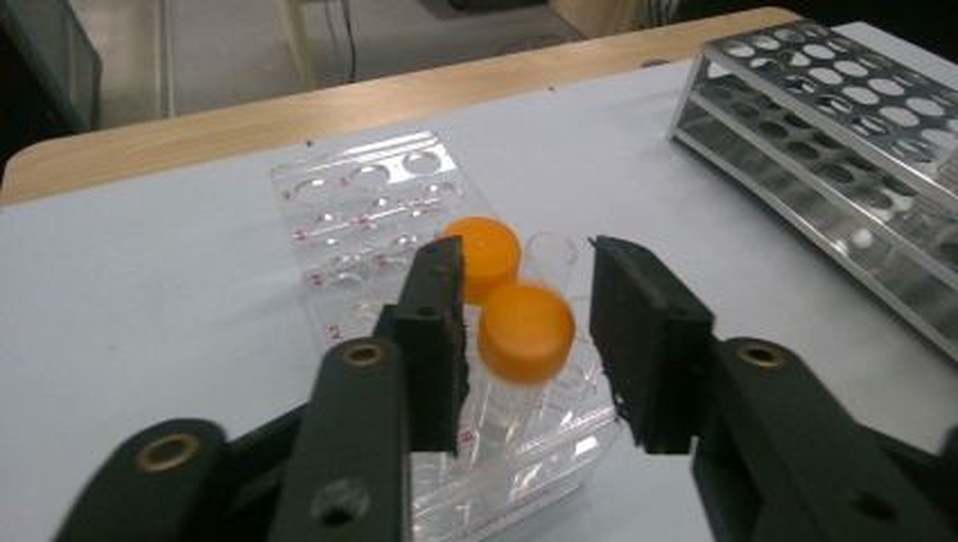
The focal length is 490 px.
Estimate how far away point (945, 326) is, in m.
0.241
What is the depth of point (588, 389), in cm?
15.3
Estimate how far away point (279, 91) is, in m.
1.673
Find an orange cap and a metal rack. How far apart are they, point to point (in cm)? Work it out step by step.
Orange cap: pixel (527, 321), depth ≈ 10.1 cm
Metal rack: pixel (823, 123), depth ≈ 26.3 cm
Gap across the image ≈ 19.9 cm
Depth gap = 26.3 − 10.1 = 16.2 cm
Distance = √(gap across the image² + depth gap²) = √(19.9² + 16.2²) = 25.7 cm
